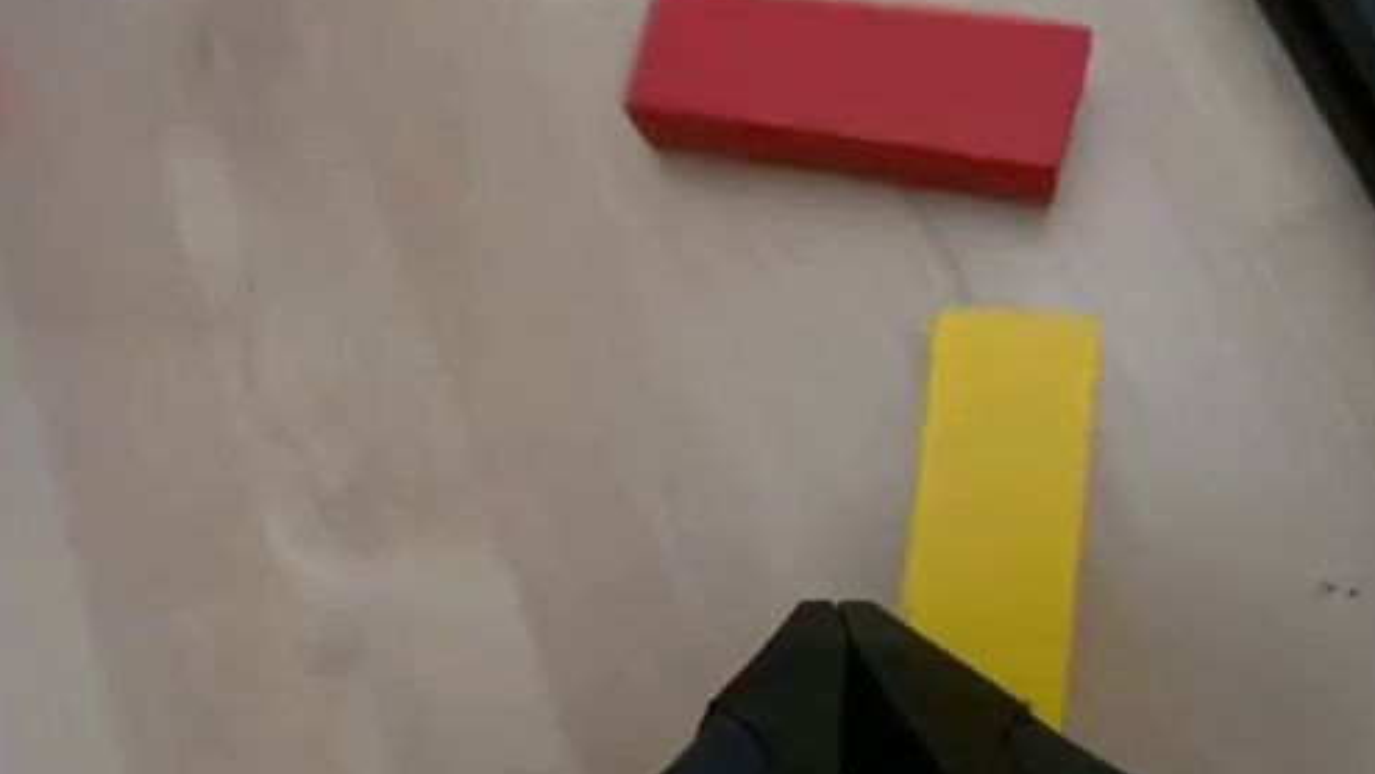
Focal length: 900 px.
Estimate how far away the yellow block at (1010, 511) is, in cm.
13.3
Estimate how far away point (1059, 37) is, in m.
0.15
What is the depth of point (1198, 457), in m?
0.15
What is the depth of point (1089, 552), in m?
0.15
